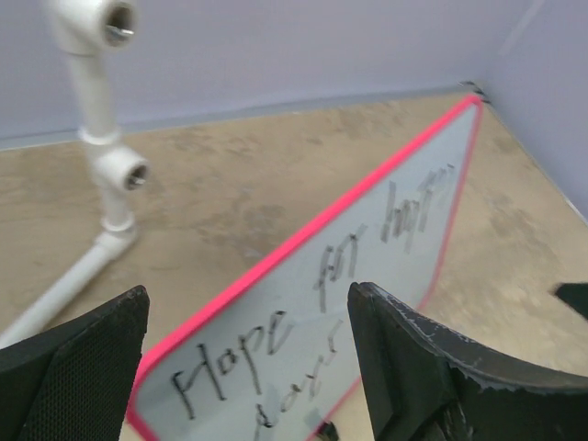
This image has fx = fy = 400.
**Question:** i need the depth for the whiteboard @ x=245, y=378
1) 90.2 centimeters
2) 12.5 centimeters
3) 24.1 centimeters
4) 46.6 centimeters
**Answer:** 3) 24.1 centimeters

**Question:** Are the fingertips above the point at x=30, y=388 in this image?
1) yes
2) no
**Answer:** 1) yes

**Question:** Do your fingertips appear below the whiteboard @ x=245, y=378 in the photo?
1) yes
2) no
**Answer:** 2) no

